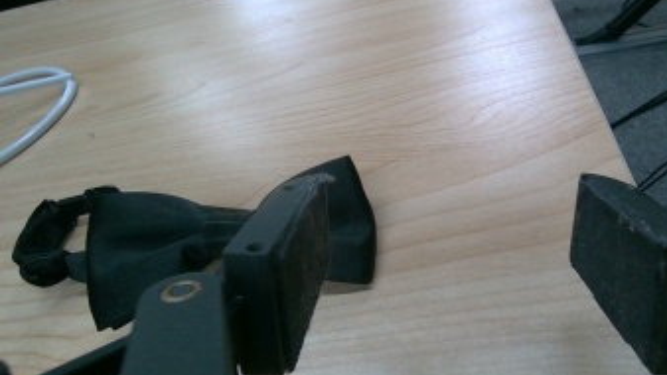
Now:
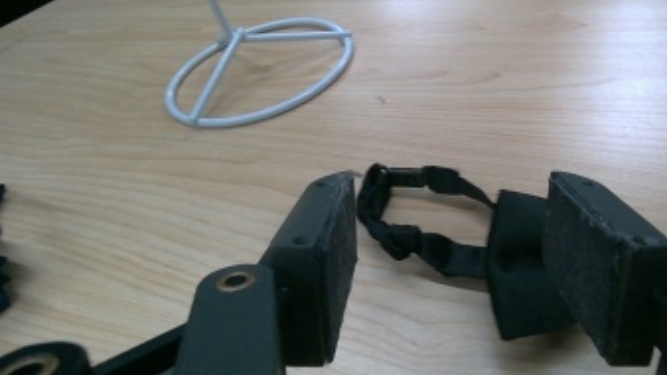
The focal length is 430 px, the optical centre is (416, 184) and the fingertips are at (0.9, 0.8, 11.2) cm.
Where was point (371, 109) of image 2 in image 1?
[79, 146]
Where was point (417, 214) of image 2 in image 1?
[81, 239]
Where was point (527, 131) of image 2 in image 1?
[213, 131]
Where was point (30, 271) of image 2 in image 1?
out of view
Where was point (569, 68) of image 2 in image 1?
[266, 63]
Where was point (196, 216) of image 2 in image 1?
out of view
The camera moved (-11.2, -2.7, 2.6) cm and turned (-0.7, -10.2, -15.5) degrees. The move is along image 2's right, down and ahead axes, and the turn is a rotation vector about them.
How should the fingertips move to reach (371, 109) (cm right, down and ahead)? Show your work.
In image 1: (79, 146)
Lens distortion: small
Corrected for the turn = (79, 146) rotated by (0.7, 10.2, 15.5) degrees = (207, 75)
Shift in x = 207 - 371 = -164 px
Pixels from centre = 207 - 416 = -209 px
Depth = (focal length * move right - pixels from centre * move ahead) / shift = (430 * (-11.2) - (-209) * 2.6) / (-164) = (-4816 - (-543.4)) / (-164) = -4272.6 / (-164) = 26.1 cm
Right of the camera = (x - centre x) * depth / focal length = (371 - 416) * 26.1 / 430 = -2.7 cm
Down from the camera = (y - centre y) * depth / focal length = (109 - 184) * 26.1 / 430 = -4.6 cm
Offset = (right, down, depth) - fingertips = (-2.7, -4.6, 26.1) - (0.9, 0.8, 11.2) = (-3.6, -5.4, 14.9) cm
Between the fingers? no
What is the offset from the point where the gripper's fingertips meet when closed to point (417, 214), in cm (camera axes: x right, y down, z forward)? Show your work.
In image 1: (81, 239)
Lens distortion: small
Corrected for the turn = (81, 239) rotated by (0.7, 10.2, 15.5) degrees = (188, 156)
Shift in x = 188 - 417 = -229 px
Pixels from centre = 188 - 416 = -228 px
Depth = (focal length * move right - pixels from centre * move ahead) / shift = (430 * (-11.2) - (-228) * 2.6) / (-229) = (-4816 - (-592.8)) / (-229) = -4223.2 / (-229) = 18.4 cm
Right of the camera = (x - centre x) * depth / focal length = (417 - 416) * 18.4 / 430 = 0.0 cm
Down from the camera = (y - centre y) * depth / focal length = (214 - 184) * 18.4 / 430 = 1.3 cm
Offset = (right, down, depth) - fingertips = (0.0, 1.3, 18.4) - (0.9, 0.8, 11.2) = (-0.9, 0.5, 7.2) cm
Between the fingers? no
